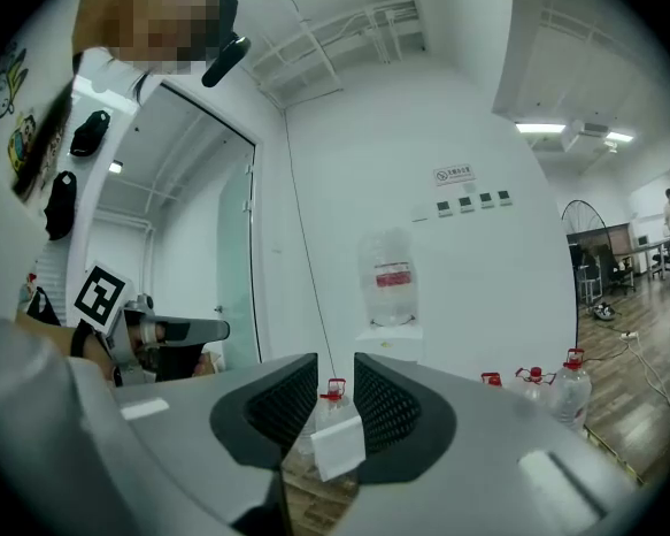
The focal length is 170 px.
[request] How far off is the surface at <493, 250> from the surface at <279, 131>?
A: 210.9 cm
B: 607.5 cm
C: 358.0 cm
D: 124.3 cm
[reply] A: 210.9 cm
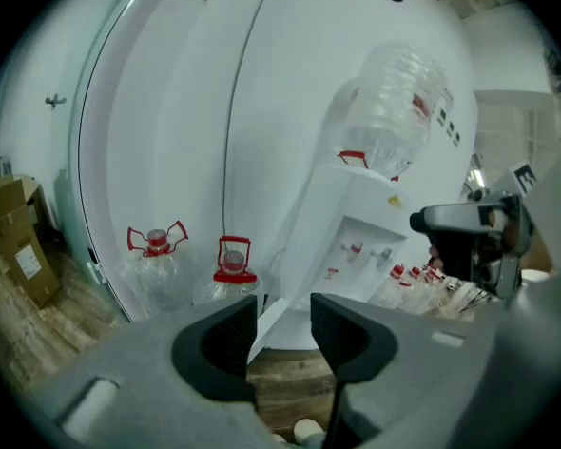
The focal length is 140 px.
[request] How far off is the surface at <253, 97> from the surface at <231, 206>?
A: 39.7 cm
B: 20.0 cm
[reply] A: 39.7 cm
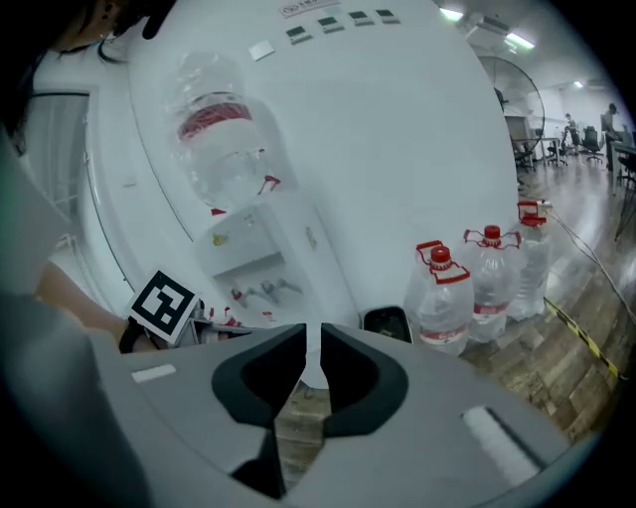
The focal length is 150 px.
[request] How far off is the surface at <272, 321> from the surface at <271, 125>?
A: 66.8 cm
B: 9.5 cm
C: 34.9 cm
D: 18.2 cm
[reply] A: 66.8 cm
